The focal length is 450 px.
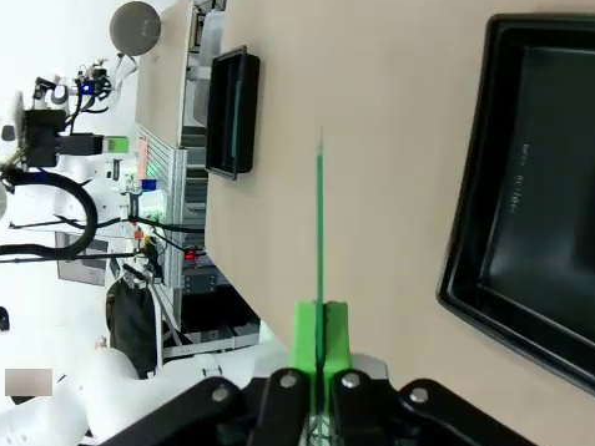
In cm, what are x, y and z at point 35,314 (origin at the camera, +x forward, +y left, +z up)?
(275.1, 186.2, -66.1)

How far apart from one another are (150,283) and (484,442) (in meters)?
2.023

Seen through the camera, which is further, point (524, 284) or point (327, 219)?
point (327, 219)

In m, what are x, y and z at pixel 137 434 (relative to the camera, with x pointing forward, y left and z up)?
(0.086, 0.035, -0.047)

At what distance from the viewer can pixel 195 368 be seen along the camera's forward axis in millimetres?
752

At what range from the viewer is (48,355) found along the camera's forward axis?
112.24 inches

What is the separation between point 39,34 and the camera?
2498 millimetres

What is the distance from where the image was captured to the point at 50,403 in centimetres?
63.2

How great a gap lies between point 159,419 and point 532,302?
9.37 inches

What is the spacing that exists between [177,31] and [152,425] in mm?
1789

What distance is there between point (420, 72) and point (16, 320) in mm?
3276

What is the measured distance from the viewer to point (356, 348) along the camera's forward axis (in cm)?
42.4

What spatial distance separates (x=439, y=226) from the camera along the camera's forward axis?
0.324 metres

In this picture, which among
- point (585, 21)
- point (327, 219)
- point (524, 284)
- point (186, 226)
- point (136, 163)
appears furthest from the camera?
point (136, 163)

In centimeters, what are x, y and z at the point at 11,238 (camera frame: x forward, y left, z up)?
(249.6, 186.3, -11.6)

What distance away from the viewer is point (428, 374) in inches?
13.20

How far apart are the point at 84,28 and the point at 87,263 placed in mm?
1623

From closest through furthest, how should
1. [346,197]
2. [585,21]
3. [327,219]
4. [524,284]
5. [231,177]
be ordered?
[585,21] < [524,284] < [346,197] < [327,219] < [231,177]

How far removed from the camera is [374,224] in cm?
39.3

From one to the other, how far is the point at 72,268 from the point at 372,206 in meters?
2.838

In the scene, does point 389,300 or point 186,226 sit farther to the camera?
point 186,226

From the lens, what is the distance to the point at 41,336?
280.6cm

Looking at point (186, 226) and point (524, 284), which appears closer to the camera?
point (524, 284)
